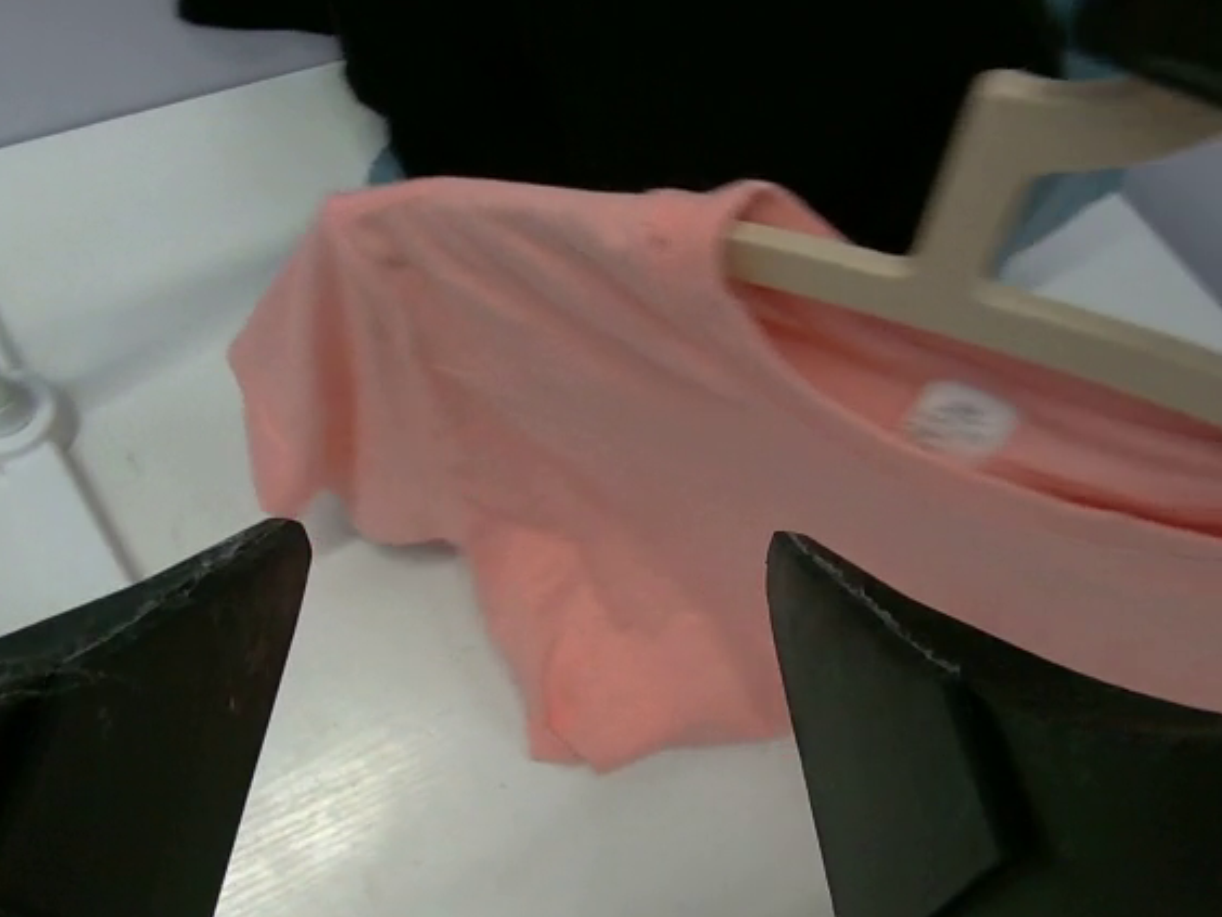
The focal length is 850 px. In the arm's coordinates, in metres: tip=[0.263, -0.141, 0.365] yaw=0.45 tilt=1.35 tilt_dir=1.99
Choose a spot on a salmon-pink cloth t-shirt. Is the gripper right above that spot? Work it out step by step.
Salmon-pink cloth t-shirt: at (529, 376)
Spot straight below the gripper: (460, 771)
Error right in the image ≈ 0.009 m
Error up in the image ≈ 0.108 m
Image right, in the arm's axes = (cos(yaw), sin(yaw)) = (cos(0.45), sin(0.45)) = (0.900, 0.435)
Image up, in the arm's axes = (-sin(yaw), cos(yaw)) = (-0.435, 0.900)
Move = error right · image right + error up · image up = 0.009 · (0.900, 0.435) + 0.108 · (-0.435, 0.900) = (-0.039, 0.101) m
Goal = tip + move = (0.263, -0.141) + (-0.039, 0.101) = (0.224, -0.040) m
Distance to move = √((-0.039)² + 0.101²) = 0.108 m
Lined up (within 0.02 m)? 0.108 ≥ 0.02, so no
